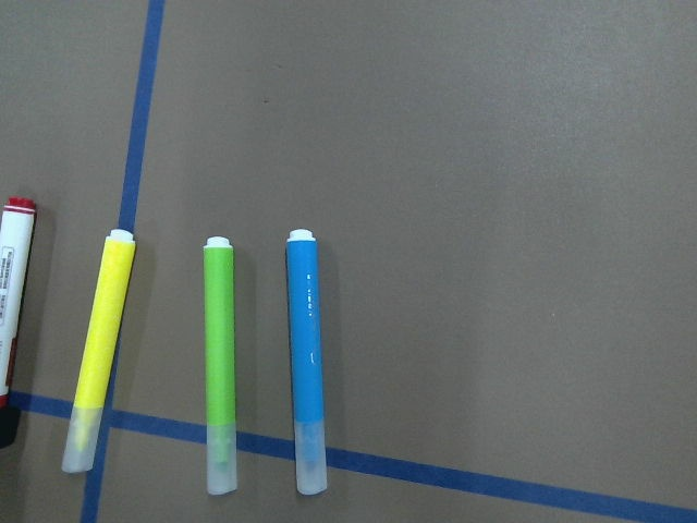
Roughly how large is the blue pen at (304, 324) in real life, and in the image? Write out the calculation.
Real span ≈ 13.5 cm
Endpoints: (300, 229), (312, 493)
Span in the image = √((312 − 300)² + (493 − 229)²) = 264 px
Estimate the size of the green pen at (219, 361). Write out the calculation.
Real span ≈ 13.3 cm
Endpoints: (218, 236), (222, 492)
Span in the image = √((222 − 218)² + (492 − 236)²) = 256 px
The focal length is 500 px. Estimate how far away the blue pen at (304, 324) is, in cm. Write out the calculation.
Depth = focal length × real span ÷ span in the image = 500 × 13.5 ÷ 264 = 25.6 cm
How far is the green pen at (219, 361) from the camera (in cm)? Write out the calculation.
Depth = focal length × real span ÷ span in the image = 500 × 13.3 ÷ 256 = 26.0 cm
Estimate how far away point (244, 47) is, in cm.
28.3
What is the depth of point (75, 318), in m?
0.29
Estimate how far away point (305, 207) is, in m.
0.27
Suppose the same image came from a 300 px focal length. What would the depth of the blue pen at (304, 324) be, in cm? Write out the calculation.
Depth = focal length × real span ÷ span in the image = 300 × 13.5 ÷ 264 = 15.3 cm
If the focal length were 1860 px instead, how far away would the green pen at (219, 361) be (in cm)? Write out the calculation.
Depth = focal length × real span ÷ span in the image = 1860 × 13.3 ÷ 256 = 96.6 cm
